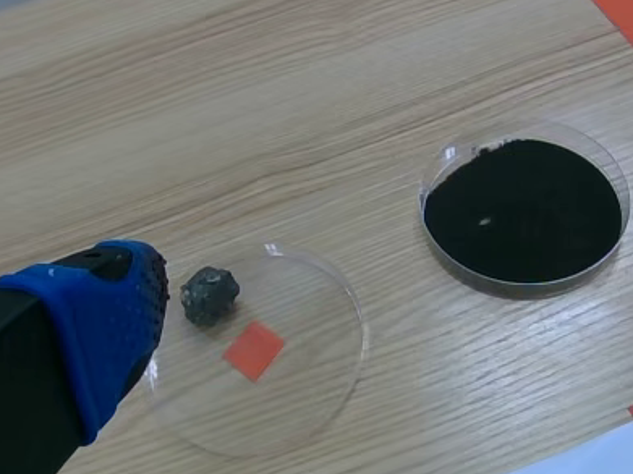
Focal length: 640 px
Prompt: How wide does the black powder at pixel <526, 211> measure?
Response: 8.3 cm

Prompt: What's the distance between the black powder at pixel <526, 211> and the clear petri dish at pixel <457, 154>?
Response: 4.6 cm

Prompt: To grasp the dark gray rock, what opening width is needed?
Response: 2.5 cm

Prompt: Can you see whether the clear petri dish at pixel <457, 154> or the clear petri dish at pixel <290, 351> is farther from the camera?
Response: the clear petri dish at pixel <457, 154>

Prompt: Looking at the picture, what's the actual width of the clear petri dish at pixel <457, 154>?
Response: 9.4 cm

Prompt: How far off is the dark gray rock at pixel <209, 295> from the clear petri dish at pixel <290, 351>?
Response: 4.0 cm

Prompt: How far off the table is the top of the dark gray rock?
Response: 2.2 cm

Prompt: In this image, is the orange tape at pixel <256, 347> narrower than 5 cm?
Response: yes

